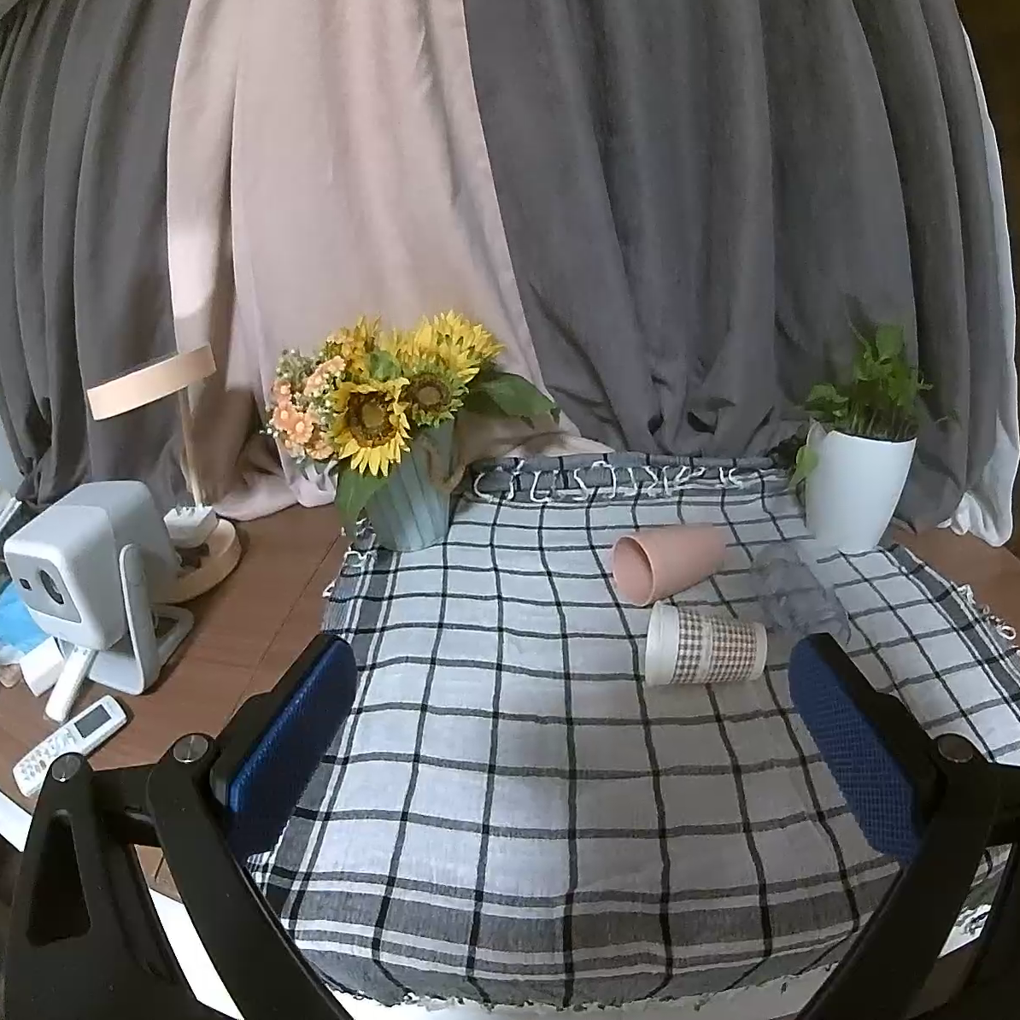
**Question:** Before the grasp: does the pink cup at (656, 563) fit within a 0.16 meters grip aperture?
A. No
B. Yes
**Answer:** B. Yes

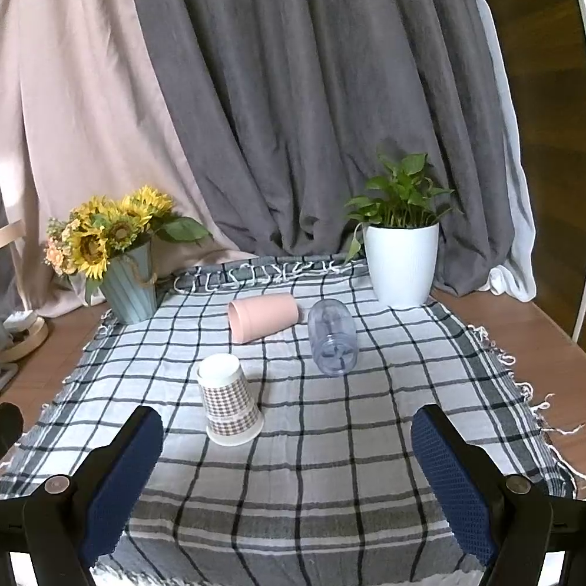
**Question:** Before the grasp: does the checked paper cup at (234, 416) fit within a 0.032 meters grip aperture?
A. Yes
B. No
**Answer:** B. No

